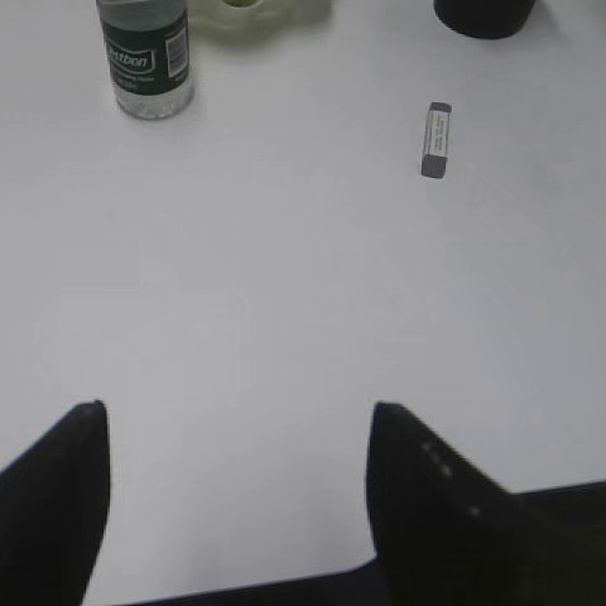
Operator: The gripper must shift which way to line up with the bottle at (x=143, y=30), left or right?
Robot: For the bottle at (x=143, y=30), it's left.
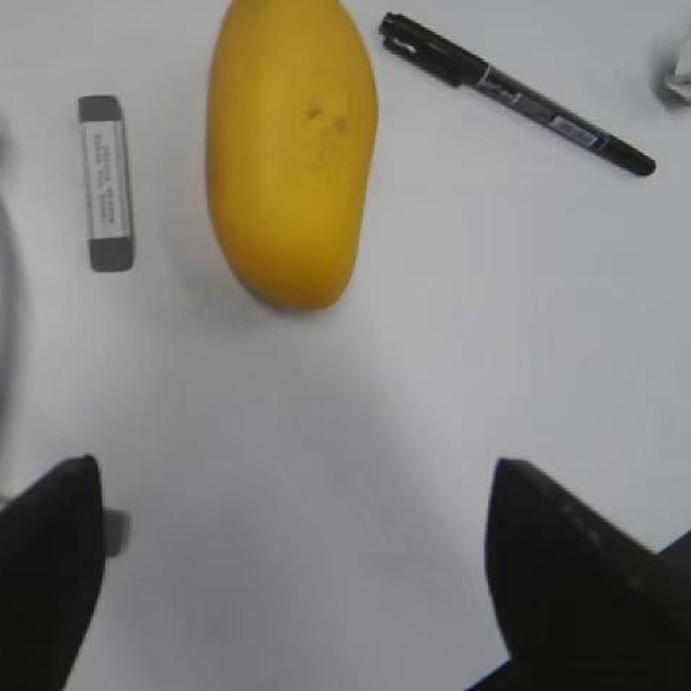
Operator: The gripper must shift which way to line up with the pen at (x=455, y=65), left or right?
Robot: For the pen at (x=455, y=65), it's right.
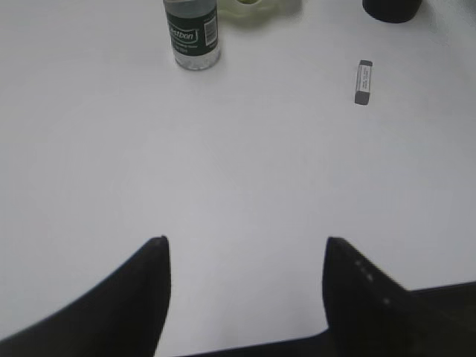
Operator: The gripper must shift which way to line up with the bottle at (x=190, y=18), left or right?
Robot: For the bottle at (x=190, y=18), it's left.
